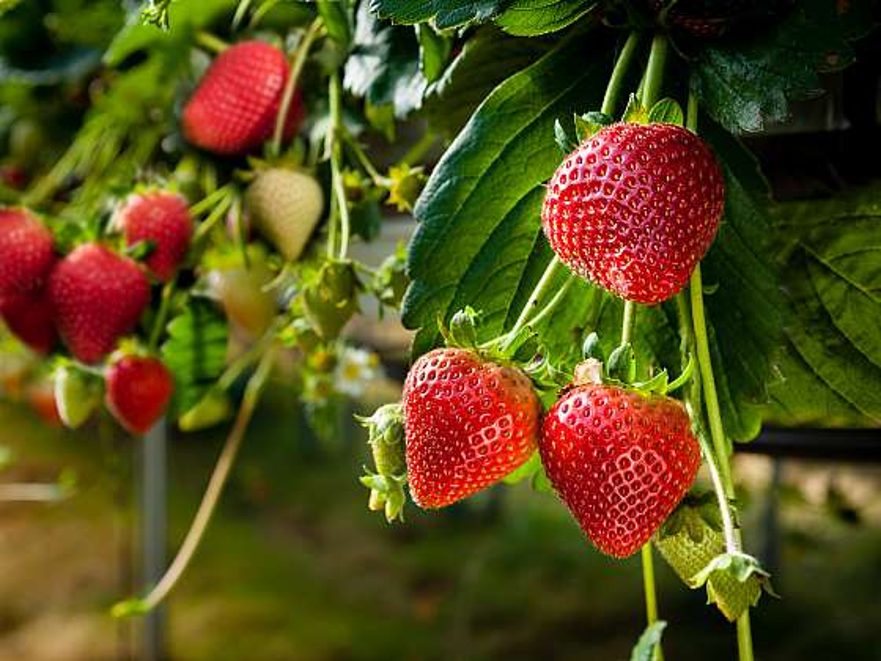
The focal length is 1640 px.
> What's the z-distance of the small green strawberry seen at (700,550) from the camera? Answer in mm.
about 355 millimeters
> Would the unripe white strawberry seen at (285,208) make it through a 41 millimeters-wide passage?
yes
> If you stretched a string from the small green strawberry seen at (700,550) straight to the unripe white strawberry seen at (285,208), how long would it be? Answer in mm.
about 194 millimeters
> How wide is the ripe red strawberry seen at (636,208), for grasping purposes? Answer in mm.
about 38 millimeters
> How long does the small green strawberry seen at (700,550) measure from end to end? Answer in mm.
about 26 millimeters
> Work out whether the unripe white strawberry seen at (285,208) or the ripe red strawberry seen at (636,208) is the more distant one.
the unripe white strawberry
